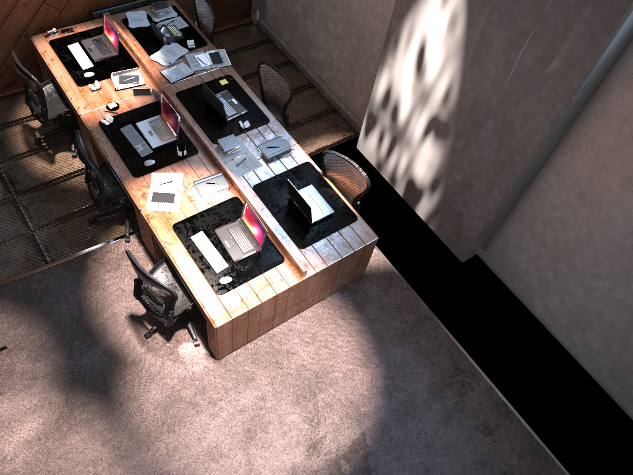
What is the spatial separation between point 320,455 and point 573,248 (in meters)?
2.91

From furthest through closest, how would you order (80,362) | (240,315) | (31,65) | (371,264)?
1. (31,65)
2. (371,264)
3. (80,362)
4. (240,315)

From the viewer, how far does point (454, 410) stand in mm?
5068

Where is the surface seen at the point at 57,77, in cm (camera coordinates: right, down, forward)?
(-273, -168, 578)

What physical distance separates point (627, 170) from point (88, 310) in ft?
15.7

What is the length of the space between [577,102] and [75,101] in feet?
15.4

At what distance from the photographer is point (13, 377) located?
15.5 ft

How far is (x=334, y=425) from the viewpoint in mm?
4856

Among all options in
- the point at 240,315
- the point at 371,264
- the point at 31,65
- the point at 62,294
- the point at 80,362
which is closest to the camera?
the point at 240,315

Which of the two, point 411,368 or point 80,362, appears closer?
point 80,362

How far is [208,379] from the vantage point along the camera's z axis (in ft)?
16.2

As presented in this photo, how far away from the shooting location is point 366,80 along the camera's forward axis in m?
6.44

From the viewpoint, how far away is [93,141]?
18.1 feet

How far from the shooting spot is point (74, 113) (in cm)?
608

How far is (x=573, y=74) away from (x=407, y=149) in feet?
7.00

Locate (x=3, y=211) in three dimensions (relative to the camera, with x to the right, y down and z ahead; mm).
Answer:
(-3225, -264, 5647)

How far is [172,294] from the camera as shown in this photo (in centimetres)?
432

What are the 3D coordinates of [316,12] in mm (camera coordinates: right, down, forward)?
(4, -2735, 6672)

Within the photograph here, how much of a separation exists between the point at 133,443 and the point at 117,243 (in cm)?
202

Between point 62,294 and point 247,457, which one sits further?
point 62,294

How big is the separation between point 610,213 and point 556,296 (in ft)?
3.90

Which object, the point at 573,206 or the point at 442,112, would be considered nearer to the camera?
the point at 573,206

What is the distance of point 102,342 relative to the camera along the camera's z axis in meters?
5.01
